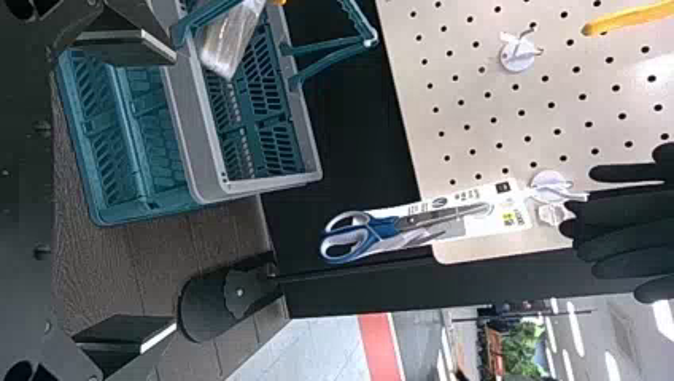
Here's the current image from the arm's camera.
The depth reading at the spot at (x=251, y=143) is 47 centimetres.
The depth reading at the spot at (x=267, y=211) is 52 centimetres.
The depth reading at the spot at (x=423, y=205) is 34 centimetres.
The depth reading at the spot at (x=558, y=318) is 246 centimetres.
